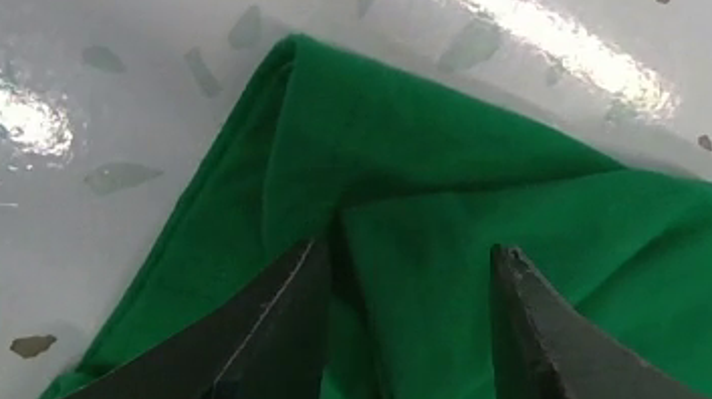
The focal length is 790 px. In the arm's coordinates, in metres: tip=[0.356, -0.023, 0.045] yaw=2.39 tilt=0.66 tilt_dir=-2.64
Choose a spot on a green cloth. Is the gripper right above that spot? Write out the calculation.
Green cloth: pixel (418, 174)
Spot straight below the gripper: (383, 215)
Offset right in the image ≈ 0.008 m
Offset up in the image ≈ 0.009 m
Image right, in the arm's axes = (cos(yaw), sin(yaw)) = (cos(2.39), sin(2.39)) = (-0.731, 0.683)
Image up, in the arm's axes = (-sin(yaw), cos(yaw)) = (-0.683, -0.731)
Move = offset right × image right + offset up × image up = 0.008 × (-0.731, 0.683) + 0.009 × (-0.683, -0.731) = (-0.012, -0.001) m
Goal = tip + move = (0.356, -0.023) + (-0.012, -0.001) = (0.344, -0.024) m
Distance to move = √((-0.012)² + (-0.001)²) = 0.012 m
Lined up (within 0.02 m)? 0.012 < 0.02, so yes
